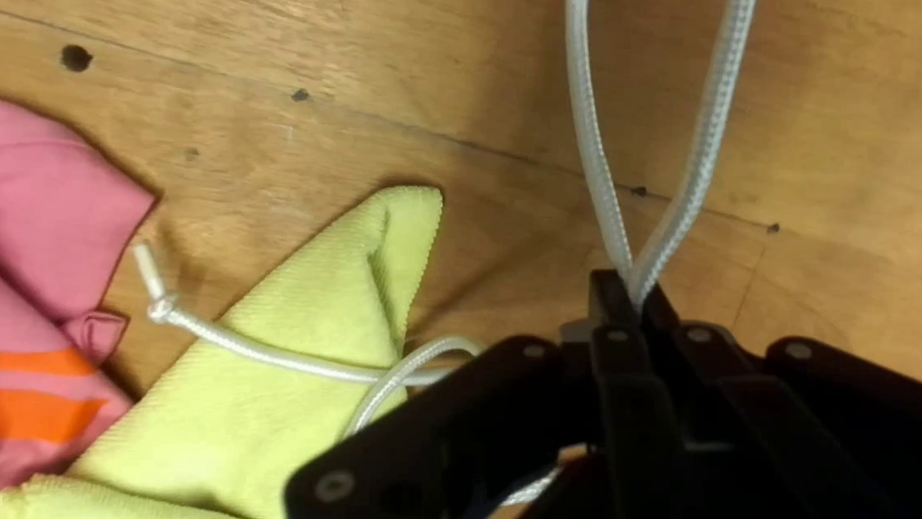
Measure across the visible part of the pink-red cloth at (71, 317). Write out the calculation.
True size ≈ 12.9 cm
Edge pixels: (71, 132), (71, 460)
Apparent size = 460 - 132 = 328 px
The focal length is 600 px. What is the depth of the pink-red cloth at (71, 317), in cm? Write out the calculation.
Depth = focal length * true size / apparent size = 600 * 12.9 / 328 = 23.6 cm
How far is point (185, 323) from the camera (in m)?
0.23
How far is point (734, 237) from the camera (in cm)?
27.7
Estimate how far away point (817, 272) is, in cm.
28.9
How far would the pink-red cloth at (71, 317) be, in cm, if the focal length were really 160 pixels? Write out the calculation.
Depth = focal length * true size / apparent size = 160 * 12.9 / 328 = 6.3 cm
